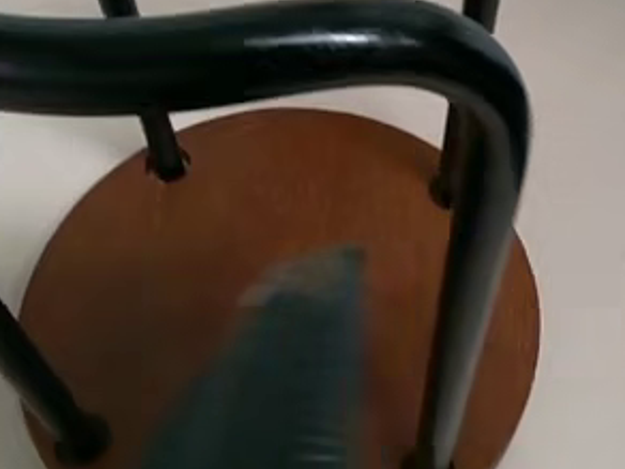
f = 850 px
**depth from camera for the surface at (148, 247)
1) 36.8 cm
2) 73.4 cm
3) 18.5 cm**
3) 18.5 cm

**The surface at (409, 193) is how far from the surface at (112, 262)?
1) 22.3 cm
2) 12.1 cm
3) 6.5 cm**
3) 6.5 cm

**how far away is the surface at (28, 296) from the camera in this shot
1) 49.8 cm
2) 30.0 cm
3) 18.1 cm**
3) 18.1 cm

